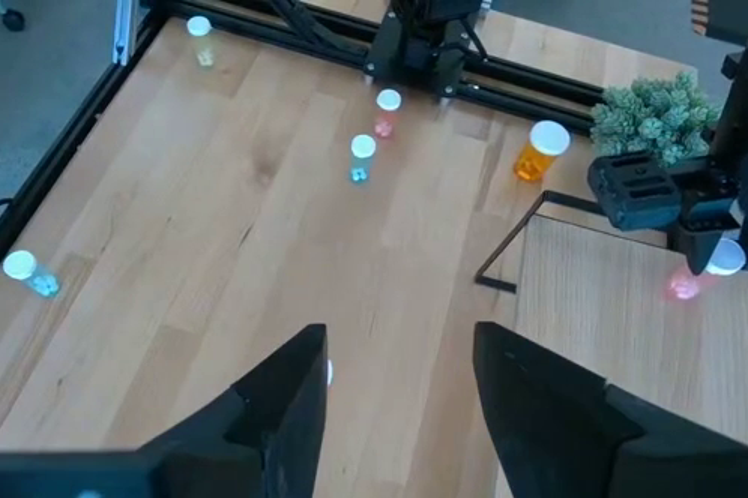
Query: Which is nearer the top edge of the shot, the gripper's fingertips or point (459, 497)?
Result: the gripper's fingertips
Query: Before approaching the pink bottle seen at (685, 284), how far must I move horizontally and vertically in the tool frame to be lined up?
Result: right: 251 millimetres, down: 90 millimetres
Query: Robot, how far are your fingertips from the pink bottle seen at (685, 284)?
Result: 371 millimetres
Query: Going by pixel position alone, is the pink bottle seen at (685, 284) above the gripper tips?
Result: yes
